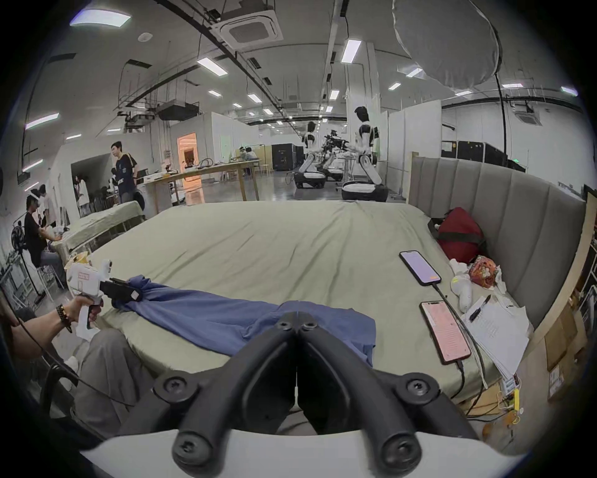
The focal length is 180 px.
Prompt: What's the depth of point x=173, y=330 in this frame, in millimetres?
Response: 275mm

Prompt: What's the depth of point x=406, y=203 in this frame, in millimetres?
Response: 1044mm

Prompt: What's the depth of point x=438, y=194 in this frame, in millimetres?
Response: 701mm

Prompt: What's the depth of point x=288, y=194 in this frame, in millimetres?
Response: 3595mm

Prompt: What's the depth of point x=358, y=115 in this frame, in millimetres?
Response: 2093mm

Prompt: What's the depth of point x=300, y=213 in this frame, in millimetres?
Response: 925mm

